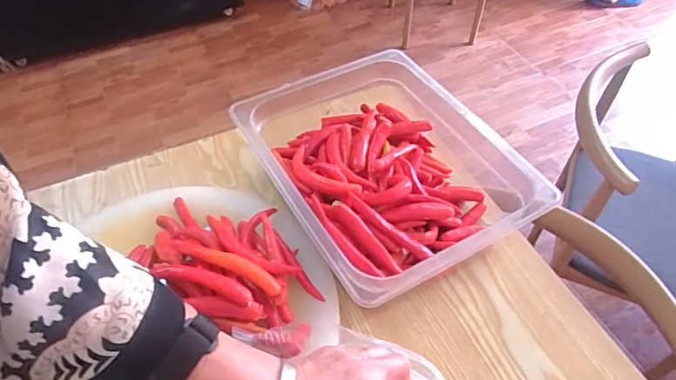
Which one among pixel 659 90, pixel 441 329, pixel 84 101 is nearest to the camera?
pixel 441 329

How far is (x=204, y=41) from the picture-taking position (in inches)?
84.19

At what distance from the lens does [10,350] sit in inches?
12.15

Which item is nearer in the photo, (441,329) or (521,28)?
(441,329)

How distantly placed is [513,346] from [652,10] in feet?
8.200

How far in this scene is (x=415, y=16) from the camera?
2228 mm

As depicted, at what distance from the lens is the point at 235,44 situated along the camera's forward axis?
209.6 cm

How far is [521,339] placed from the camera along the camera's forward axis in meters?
0.525

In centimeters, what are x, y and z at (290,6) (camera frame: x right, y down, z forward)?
(-22.3, -86.3, 230.2)

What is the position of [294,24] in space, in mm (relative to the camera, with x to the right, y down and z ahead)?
(-200, -750, 2223)

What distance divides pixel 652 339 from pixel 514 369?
100.9 centimetres

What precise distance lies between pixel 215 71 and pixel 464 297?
5.457 feet

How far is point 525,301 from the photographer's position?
0.550 metres

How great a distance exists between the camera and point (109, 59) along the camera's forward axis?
207.7 centimetres

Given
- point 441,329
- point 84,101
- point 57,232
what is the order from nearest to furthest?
1. point 57,232
2. point 441,329
3. point 84,101

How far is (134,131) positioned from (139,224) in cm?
134.4

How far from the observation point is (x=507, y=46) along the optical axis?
207.5cm

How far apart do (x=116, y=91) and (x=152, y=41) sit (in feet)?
1.039

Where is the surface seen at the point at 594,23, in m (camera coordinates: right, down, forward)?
(1.161, -0.751, 2.215)

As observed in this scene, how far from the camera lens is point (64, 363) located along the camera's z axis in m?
0.312

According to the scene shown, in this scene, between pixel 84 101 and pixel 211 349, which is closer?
pixel 211 349

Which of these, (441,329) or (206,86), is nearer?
(441,329)

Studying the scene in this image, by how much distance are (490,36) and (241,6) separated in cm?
113.0
